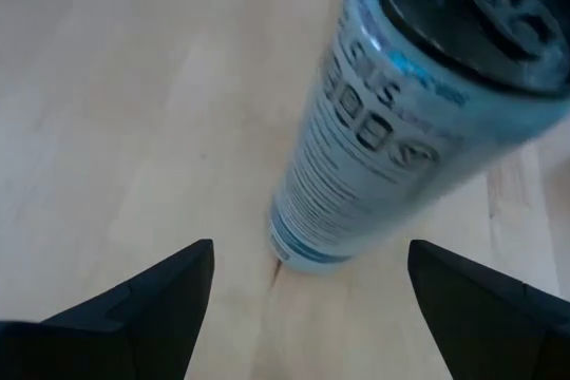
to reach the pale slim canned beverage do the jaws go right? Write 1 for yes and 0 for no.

1

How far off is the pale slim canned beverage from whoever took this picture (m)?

0.066 meters

